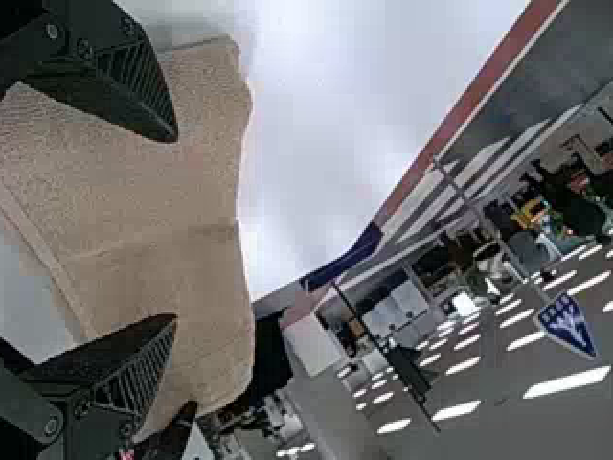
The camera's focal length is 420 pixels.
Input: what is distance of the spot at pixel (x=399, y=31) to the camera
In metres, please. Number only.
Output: 0.36
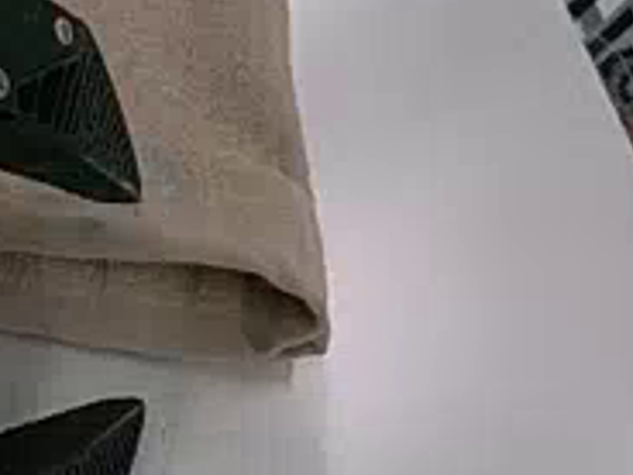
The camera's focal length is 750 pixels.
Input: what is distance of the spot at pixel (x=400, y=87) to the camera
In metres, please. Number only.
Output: 0.42
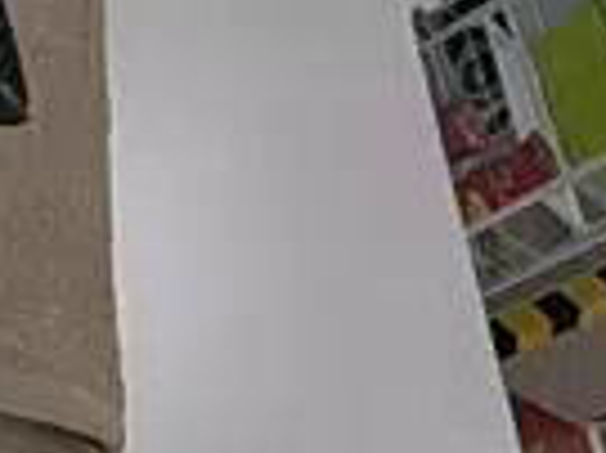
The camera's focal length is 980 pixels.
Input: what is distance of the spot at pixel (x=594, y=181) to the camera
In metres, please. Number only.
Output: 1.83
